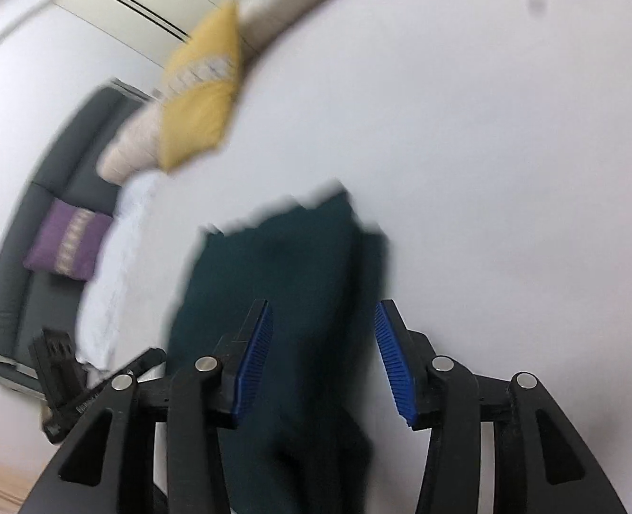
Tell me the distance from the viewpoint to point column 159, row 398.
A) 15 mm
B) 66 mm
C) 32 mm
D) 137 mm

B

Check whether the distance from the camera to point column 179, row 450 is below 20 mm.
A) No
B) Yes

A

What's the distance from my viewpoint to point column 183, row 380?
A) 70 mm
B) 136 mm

A

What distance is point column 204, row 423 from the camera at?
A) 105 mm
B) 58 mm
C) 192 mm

B

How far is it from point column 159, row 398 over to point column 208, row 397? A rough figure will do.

15 mm.

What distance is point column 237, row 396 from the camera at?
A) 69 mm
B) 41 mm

A

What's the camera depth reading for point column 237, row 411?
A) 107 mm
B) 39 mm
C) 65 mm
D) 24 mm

C

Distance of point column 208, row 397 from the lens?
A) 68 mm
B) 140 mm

A

